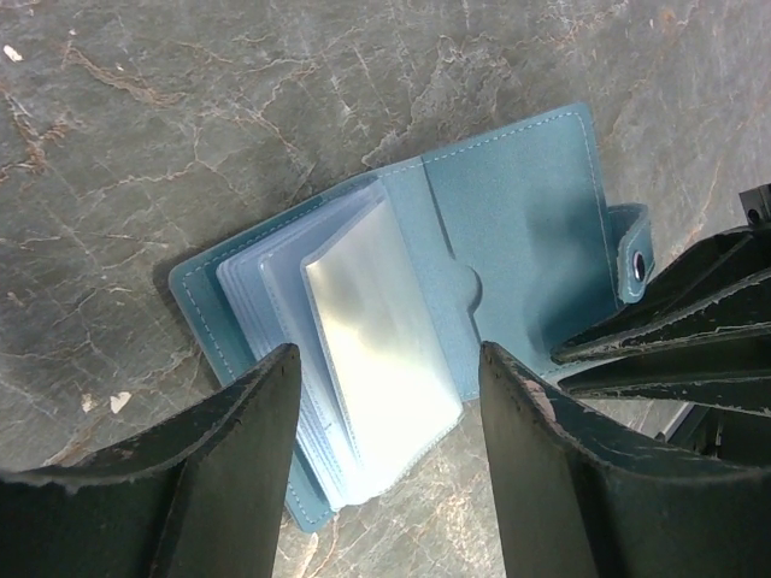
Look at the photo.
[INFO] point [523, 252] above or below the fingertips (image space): above
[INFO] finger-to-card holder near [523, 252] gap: 70mm
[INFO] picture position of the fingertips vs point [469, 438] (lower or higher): higher
